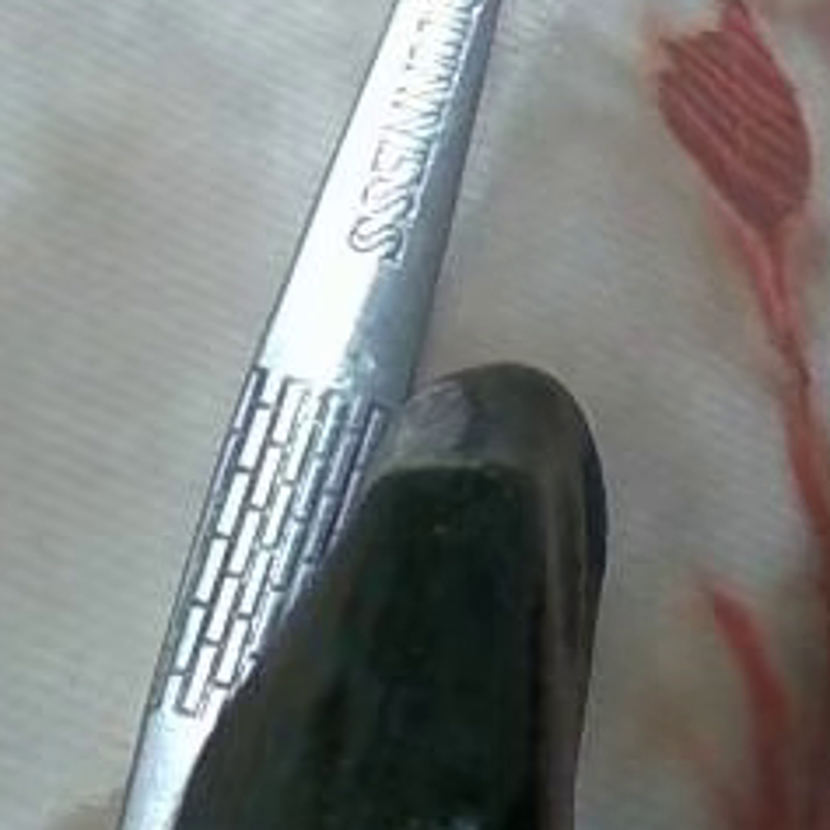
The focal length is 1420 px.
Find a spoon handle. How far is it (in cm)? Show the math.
Location: (400, 166)
Opposite edges: (281, 292), (419, 345)
Size in the image = √((419 - 281)² + (345 - 292)²) = 148 px
Real size ≈ 1.1 cm
Distance from the camera = focal length × real size / size in the image = 1420 × 1.1 / 148 = 10.6 cm
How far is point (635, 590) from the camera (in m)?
0.108
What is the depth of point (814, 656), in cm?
11.0
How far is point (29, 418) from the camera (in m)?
0.102
